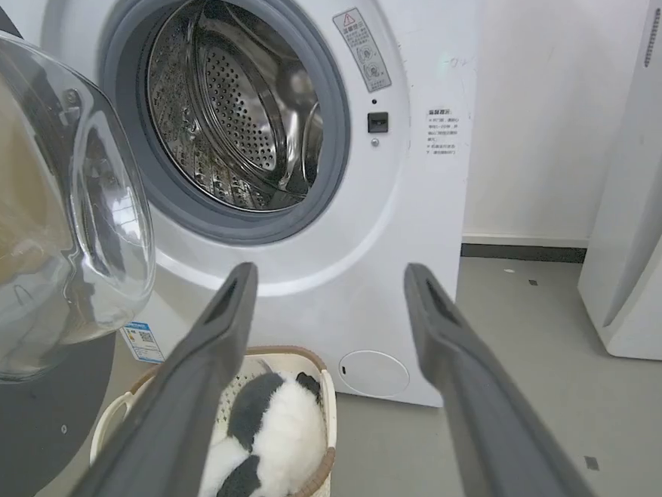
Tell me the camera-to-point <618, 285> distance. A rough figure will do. 65 cm
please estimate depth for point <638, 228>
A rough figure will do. 59 cm
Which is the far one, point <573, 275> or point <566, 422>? Point <573, 275>
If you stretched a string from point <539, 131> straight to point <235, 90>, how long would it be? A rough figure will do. 67 cm
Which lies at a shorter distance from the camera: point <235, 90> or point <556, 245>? Point <235, 90>
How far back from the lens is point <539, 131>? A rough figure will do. 81 cm
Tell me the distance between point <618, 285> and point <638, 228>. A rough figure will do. 12 cm
